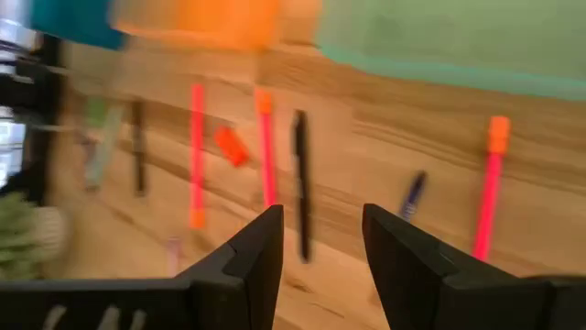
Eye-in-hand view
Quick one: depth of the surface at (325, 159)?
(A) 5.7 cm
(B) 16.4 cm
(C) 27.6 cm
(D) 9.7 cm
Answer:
(C)
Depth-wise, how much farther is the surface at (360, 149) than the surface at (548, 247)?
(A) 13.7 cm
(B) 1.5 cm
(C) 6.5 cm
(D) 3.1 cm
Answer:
(C)
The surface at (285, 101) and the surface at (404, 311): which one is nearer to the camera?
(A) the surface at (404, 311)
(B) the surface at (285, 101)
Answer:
(A)
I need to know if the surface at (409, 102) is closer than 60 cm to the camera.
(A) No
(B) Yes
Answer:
(B)
